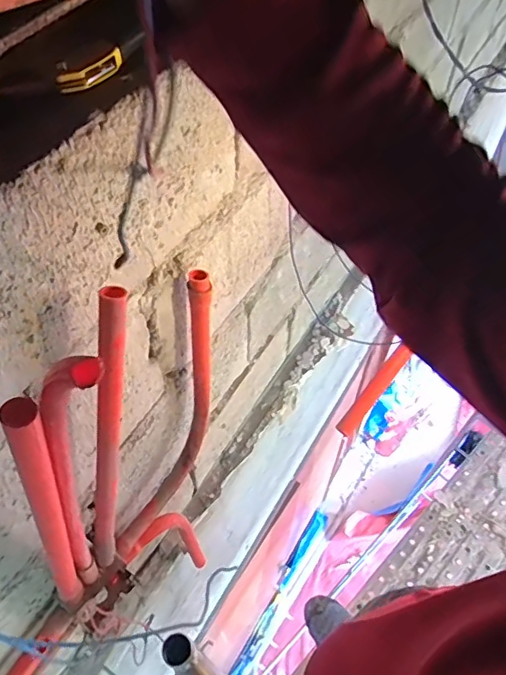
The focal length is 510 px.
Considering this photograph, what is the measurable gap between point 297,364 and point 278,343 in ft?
0.516

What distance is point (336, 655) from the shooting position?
16.69 inches

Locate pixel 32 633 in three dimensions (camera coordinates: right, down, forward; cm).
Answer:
(-30.2, 40.5, 69.7)

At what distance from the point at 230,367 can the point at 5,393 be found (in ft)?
1.797

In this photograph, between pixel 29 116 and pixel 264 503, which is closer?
pixel 29 116

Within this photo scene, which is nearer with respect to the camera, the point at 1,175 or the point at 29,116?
the point at 1,175

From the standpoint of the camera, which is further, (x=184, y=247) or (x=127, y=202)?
(x=184, y=247)

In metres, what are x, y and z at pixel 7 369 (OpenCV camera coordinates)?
(-0.215, 0.028, 0.446)

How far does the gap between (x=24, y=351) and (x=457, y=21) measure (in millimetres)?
1553

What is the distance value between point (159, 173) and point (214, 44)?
31.0cm

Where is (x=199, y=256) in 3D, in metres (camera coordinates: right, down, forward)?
(-0.070, -0.105, 0.663)

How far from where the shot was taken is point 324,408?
197.3 cm

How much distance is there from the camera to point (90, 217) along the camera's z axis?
452mm

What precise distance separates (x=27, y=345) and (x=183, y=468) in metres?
0.465

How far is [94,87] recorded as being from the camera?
0.429 meters

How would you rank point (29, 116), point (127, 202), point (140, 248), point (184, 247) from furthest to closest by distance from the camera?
point (184, 247)
point (140, 248)
point (127, 202)
point (29, 116)

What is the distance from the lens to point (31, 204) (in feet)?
1.280

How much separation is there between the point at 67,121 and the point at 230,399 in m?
0.737

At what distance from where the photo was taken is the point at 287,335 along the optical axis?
4.152 ft

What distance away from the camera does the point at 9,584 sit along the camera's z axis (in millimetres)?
606

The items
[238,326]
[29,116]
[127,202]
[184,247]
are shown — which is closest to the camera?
[29,116]

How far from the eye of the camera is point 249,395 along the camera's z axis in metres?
1.178

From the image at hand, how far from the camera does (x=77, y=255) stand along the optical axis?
0.459 metres
